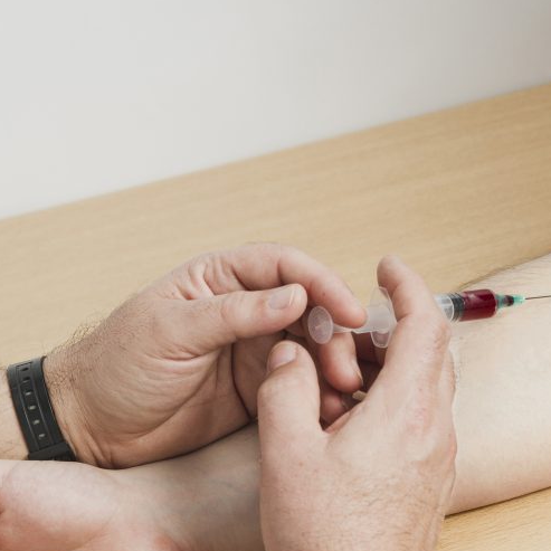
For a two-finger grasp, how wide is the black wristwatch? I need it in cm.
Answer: 1.9 cm
